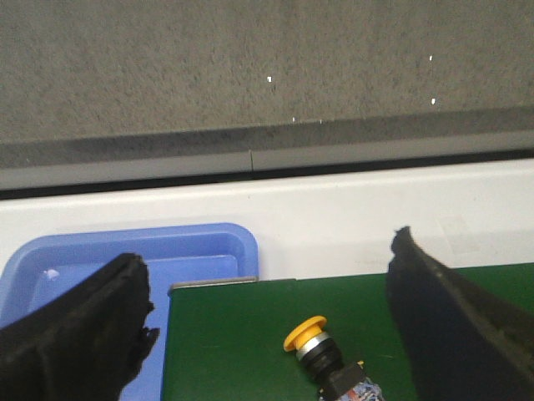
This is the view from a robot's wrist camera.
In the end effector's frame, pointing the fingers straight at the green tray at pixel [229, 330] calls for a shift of 2.8 centimeters to the left and 15.5 centimeters down.
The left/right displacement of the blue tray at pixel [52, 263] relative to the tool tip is 22.6 centimeters to the left.
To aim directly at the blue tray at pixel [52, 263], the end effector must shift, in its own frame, down.
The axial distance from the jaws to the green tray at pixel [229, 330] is 17.3 centimeters.
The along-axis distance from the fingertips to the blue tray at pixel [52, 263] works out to 29.3 centimeters.
